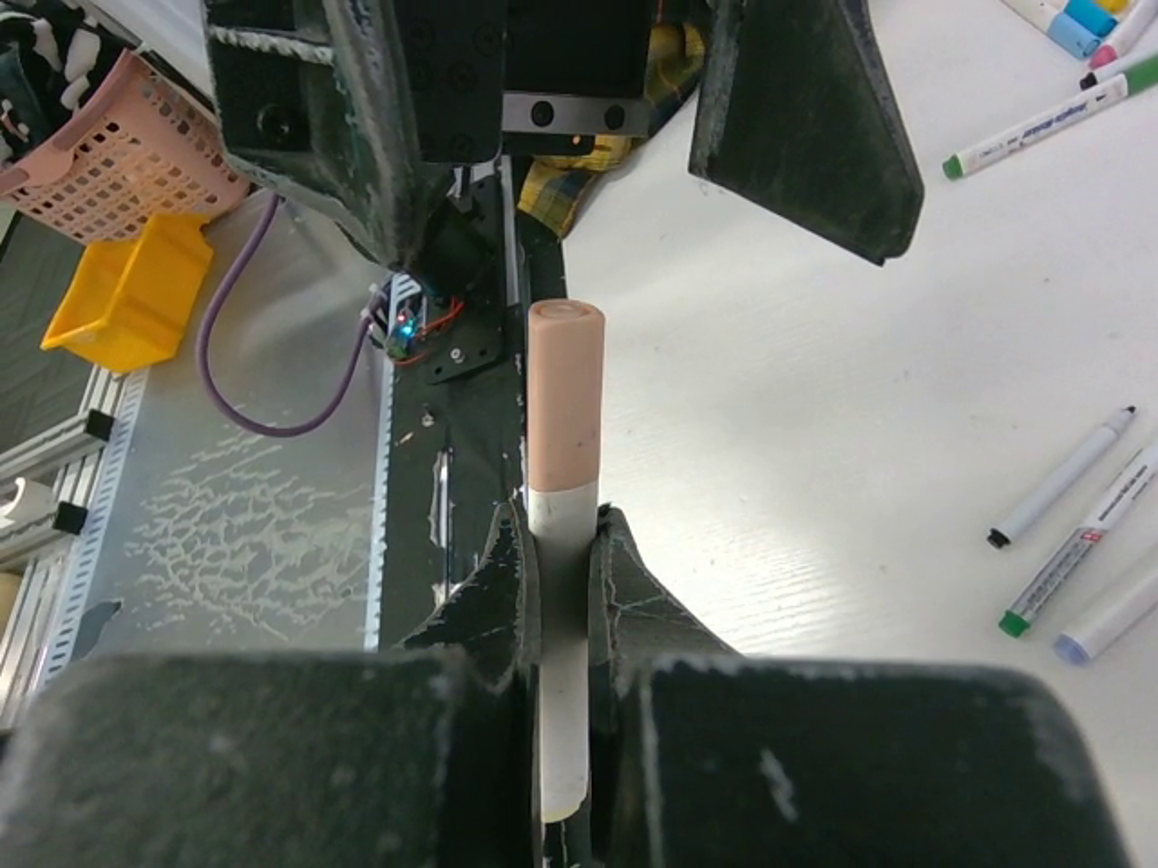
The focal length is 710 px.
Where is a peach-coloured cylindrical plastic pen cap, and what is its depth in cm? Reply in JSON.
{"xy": [565, 330], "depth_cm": 10.5}
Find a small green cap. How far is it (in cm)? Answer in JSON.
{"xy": [1015, 624], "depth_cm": 29.4}
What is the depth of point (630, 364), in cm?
46.0
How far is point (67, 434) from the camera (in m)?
0.734
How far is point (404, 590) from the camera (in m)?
0.460
